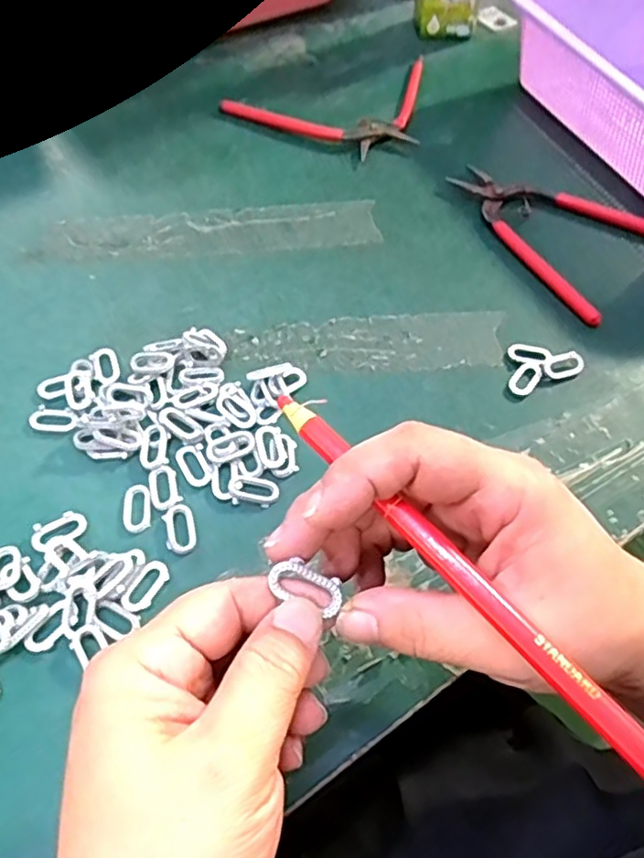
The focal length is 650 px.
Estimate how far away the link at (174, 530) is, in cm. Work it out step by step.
Edge pixels: (175, 505), (185, 554)
Real span across the line of sight: about 2.4 cm
Span in the image = sqrt((185 - 175)^2 + (554 - 505)^2) = 50 px
Depth = focal length * real span / span in the image = 650 * 2.4 / 50 = 31.2 cm
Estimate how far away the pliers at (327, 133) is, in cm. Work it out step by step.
Edge pixels: (219, 110), (423, 66)
Real span across the line of sight: about 16.2 cm
Span in the image = sqrt((423 - 219)^2 + (110 - 66)^2) = 209 px
Depth = focal length * real span / span in the image = 650 * 16.2 / 209 = 50.4 cm
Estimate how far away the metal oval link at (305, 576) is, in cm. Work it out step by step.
Edge pixels: (269, 571), (342, 604)
Real span across the line of sight: about 2.6 cm
Span in the image = sqrt((342 - 269)^2 + (604 - 571)^2) = 80 px
Depth = focal length * real span / span in the image = 650 * 2.6 / 80 = 21.1 cm
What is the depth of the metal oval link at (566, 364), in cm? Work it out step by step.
Edge pixels: (543, 372), (583, 361)
Real span across the line of sight: about 2.4 cm
Span in the image = sqrt((583 - 543)^2 + (372 - 361)^2) = 41 px
Depth = focal length * real span / span in the image = 650 * 2.4 / 41 = 38.0 cm
